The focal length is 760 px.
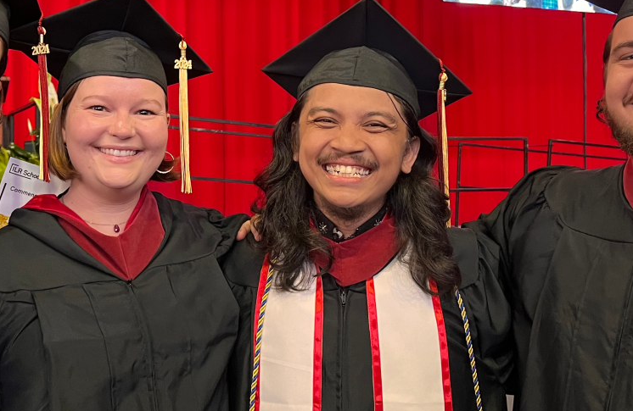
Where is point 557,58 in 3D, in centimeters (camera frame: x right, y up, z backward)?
(347, 213, -1132)

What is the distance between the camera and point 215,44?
29.2 feet

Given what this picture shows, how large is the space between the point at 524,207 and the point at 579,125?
1008 cm

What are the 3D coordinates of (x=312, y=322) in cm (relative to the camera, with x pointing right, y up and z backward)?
(-1, -33, -214)

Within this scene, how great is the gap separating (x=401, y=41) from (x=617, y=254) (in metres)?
0.91

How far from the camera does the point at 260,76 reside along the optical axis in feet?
30.0

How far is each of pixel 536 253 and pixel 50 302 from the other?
1352 mm

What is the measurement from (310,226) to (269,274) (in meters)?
0.19

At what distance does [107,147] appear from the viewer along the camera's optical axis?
2.19 m

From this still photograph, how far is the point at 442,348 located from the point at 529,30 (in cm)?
977

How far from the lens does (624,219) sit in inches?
80.6

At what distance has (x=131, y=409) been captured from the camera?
1.95 meters

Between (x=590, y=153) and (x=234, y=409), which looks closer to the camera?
(x=234, y=409)

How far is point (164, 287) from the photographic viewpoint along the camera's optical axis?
210cm

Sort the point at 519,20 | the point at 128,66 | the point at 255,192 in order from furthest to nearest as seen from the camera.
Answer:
1. the point at 519,20
2. the point at 255,192
3. the point at 128,66

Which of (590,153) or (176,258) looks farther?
(590,153)

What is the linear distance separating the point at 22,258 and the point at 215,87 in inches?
279

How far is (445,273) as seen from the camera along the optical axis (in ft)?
7.15

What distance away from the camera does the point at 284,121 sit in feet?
8.42

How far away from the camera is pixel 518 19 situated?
11037 mm

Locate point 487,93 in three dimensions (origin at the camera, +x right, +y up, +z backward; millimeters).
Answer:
(2377, 1564, -10873)

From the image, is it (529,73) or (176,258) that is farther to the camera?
(529,73)

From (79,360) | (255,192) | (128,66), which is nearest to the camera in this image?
(79,360)
